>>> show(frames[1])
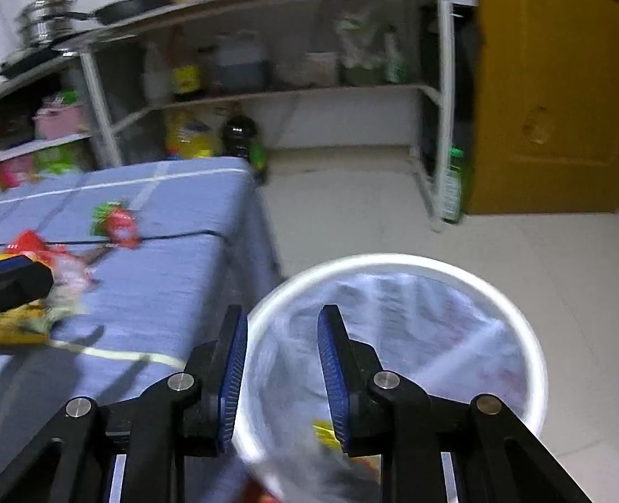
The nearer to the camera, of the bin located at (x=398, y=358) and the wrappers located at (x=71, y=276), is the wrappers.
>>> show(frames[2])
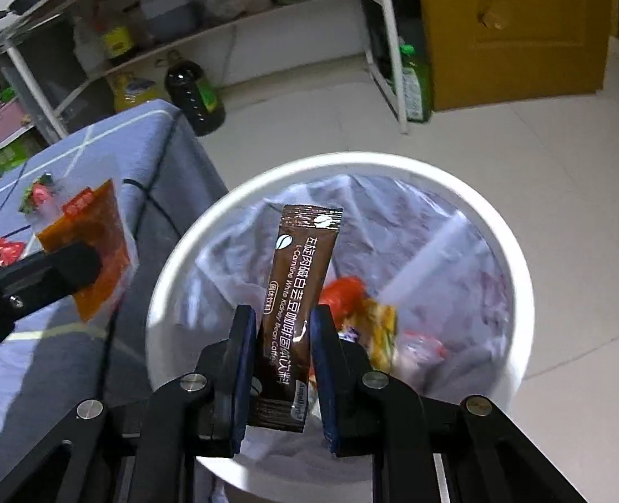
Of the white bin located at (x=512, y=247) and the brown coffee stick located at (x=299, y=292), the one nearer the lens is the brown coffee stick.
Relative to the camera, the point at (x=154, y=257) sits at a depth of 11.2 in.
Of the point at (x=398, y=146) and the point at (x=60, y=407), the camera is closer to the point at (x=60, y=407).
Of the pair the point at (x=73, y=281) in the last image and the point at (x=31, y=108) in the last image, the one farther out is the point at (x=31, y=108) in the last image.
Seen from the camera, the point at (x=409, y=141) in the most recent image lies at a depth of 35.7 in.
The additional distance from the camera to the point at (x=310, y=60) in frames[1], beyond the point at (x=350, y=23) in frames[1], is 6.2 in.
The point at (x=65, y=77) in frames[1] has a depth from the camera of 31.6 in.
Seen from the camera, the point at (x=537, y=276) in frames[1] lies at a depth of 32.1 in.
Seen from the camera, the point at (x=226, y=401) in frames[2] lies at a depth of 2.9 in.
